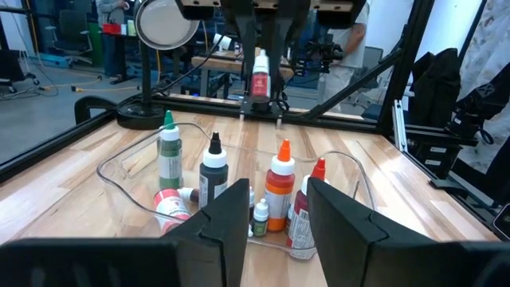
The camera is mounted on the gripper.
How far should the end effector advance along its axis to be level with the red cap at [319, 168]? Tell me briefly.

Roughly 14.7 cm ahead of the tips.

how far is the tray at [128, 174] off the gripper centerline, left or right? Reply in plain English.

22.3 cm to the left to line up with the tray at [128, 174].

how much do we translate the arm in the plane normal to the approach direction to target the pink-labelled bottle at [300, 239]
Reply in plain English.

3.8 cm to the right and 14.6 cm down in the tool frame.

Could you tell me how far to the left or right the red cap at [319, 168] is from the fingers? Tell me briefly.

Should be 5.4 cm to the right.

Looking at the gripper, is the green bottle at [170, 143] off to its left or its right? Tell me briefly.

Left.

How far forward along the gripper's axis does the tray at [128, 174] sit relative to the gripper's fingertips? Tell me briefly.

That'd be 28.5 cm.

How far is it, along the gripper's heading, from the fingertips to the pink-labelled bottle at [300, 239]? Tell me briefly.

I'd say 14.5 cm.

